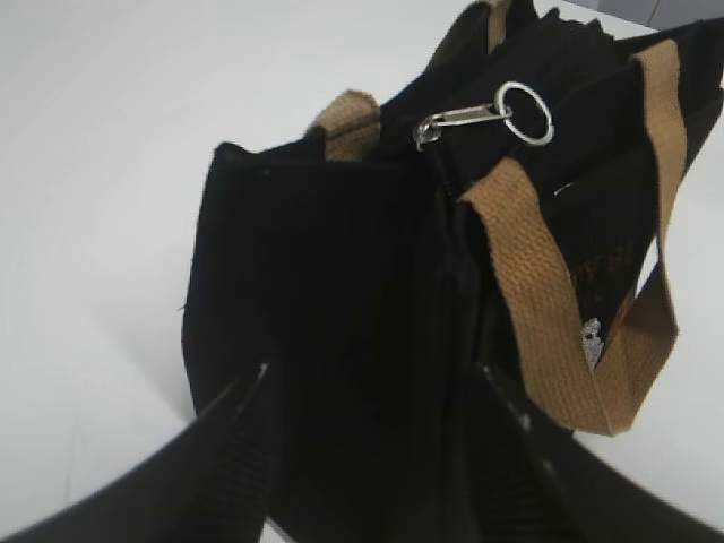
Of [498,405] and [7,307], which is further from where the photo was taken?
[7,307]

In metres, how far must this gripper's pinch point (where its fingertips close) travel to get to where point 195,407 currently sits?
0.147

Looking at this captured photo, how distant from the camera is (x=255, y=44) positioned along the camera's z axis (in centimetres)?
44.1

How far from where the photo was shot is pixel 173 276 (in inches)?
11.49

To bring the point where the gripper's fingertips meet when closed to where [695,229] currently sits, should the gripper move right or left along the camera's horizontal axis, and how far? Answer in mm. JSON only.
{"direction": "right", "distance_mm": 192}

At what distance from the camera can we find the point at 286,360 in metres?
0.205

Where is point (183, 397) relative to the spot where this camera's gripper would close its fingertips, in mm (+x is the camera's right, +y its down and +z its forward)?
(-83, 30, 127)

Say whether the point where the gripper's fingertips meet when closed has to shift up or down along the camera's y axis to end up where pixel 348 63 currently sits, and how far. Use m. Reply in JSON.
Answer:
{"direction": "up", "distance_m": 0.180}

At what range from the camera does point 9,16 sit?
456 mm

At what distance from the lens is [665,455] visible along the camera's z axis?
237 millimetres

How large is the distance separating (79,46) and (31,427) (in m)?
0.317

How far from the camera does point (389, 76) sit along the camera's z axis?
417 millimetres

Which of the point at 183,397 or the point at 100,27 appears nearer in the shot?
the point at 183,397

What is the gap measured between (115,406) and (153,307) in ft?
0.178

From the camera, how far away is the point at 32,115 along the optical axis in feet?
1.208

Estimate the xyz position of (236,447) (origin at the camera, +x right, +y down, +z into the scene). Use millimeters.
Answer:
(-20, 30, 86)

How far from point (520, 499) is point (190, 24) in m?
0.469

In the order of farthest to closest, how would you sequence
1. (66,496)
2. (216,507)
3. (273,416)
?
(66,496), (273,416), (216,507)

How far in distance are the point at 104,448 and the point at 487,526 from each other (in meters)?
0.182

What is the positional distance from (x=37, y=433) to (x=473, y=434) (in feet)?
0.652

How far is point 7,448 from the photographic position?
22.4 centimetres

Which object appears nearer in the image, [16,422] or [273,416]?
[273,416]

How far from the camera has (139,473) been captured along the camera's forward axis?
0.076 meters

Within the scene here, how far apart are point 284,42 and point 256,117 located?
9.8 centimetres

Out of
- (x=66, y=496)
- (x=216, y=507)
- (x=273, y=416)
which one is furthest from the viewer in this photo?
(x=66, y=496)

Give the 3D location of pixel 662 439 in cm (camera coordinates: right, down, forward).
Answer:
(12.9, 8.0, 24.3)

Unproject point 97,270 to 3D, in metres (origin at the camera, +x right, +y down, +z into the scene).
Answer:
(-0.139, 0.008, 0.290)
